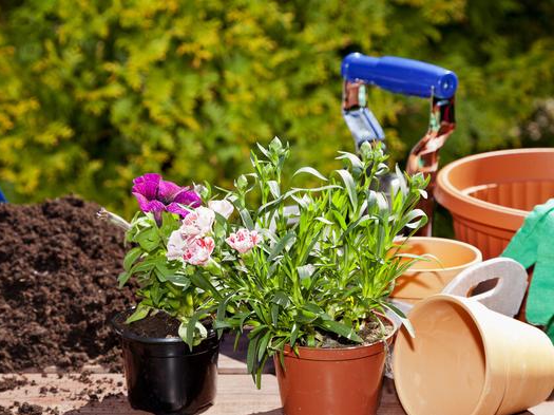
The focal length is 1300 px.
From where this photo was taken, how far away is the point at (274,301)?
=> Its depth is about 124.4 centimeters.
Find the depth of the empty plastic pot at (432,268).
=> Looks like 145.4 centimeters.
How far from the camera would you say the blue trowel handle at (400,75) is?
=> Around 154.1 centimeters.
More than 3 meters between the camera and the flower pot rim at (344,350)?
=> No.
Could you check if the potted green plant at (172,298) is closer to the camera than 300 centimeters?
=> Yes.
